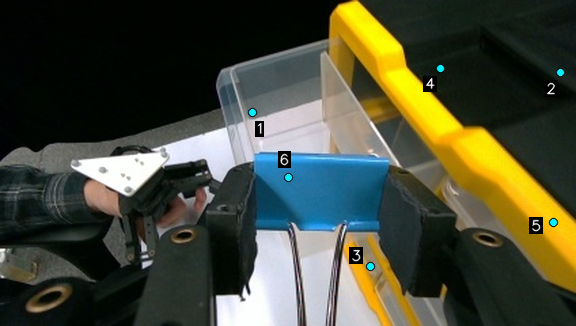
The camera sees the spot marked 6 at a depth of 8.3 cm.
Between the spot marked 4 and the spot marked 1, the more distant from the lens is the spot marked 1.
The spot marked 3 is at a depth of 33.5 cm.
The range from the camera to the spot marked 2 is 14.5 cm.
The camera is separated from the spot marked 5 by 10.3 cm.
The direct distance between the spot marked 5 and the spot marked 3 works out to 25.1 cm.
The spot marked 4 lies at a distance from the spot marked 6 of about 13.2 cm.
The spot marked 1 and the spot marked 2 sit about 18.5 cm from each other.
